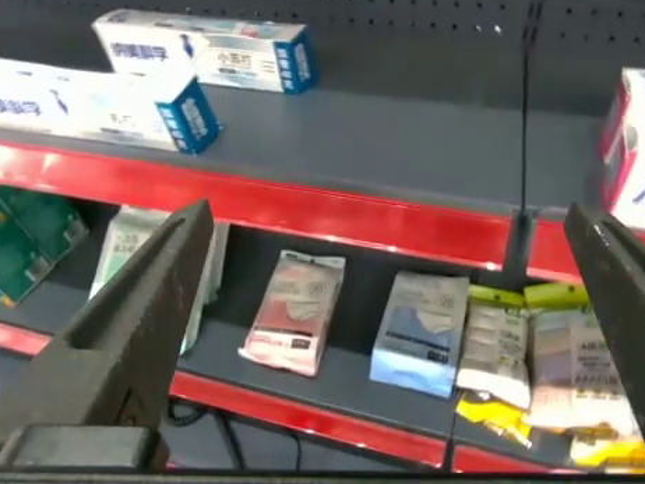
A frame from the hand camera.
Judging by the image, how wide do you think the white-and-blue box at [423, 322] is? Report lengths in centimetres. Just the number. 11.8
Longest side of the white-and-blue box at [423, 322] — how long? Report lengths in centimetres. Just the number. 18.3
